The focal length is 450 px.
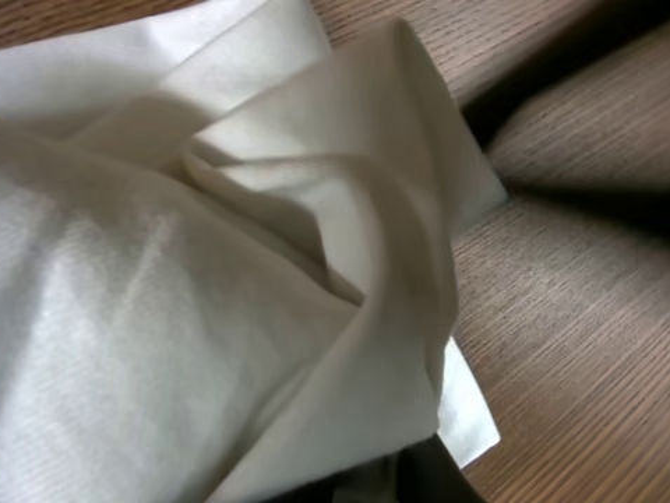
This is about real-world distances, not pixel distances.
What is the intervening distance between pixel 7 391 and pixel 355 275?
7.2 cm

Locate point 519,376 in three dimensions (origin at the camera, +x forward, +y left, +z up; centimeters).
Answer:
(18.3, -7.7, -5.2)

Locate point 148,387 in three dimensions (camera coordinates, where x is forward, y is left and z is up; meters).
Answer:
(0.091, 0.036, -0.027)

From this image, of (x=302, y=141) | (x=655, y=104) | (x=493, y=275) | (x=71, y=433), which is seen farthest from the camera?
(x=655, y=104)

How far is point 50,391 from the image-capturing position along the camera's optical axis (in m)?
0.091

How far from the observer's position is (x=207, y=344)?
0.305 ft

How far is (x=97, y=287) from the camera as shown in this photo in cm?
9.4

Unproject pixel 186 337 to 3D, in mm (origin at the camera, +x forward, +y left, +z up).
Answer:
(93, 30, -17)

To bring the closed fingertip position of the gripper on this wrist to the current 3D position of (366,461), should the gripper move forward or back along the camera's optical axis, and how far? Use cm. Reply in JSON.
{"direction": "back", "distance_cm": 2.3}

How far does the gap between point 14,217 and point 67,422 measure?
0.134 feet

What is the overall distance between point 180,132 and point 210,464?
0.277ft

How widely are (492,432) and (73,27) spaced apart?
19.5 cm

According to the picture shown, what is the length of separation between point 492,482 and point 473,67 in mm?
166

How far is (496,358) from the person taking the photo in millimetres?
178

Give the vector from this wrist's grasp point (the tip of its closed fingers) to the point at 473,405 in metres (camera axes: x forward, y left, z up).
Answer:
(0.080, -0.048, -0.027)

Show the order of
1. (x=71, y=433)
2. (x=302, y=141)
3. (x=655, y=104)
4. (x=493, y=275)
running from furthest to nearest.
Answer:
(x=655, y=104)
(x=493, y=275)
(x=302, y=141)
(x=71, y=433)

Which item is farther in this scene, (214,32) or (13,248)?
(214,32)

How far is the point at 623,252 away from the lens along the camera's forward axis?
0.644 feet

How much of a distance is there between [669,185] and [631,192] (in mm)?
27

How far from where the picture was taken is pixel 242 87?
130mm

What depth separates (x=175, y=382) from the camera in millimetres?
91

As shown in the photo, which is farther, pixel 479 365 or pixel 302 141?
pixel 479 365

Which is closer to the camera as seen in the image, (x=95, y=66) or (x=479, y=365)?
(x=95, y=66)

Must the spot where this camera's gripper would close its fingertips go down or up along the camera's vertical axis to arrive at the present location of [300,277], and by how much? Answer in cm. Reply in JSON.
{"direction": "up", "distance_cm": 2.8}

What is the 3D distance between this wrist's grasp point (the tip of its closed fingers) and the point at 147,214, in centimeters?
6.4

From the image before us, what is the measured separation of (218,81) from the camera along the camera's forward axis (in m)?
0.128

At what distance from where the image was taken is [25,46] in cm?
11.8
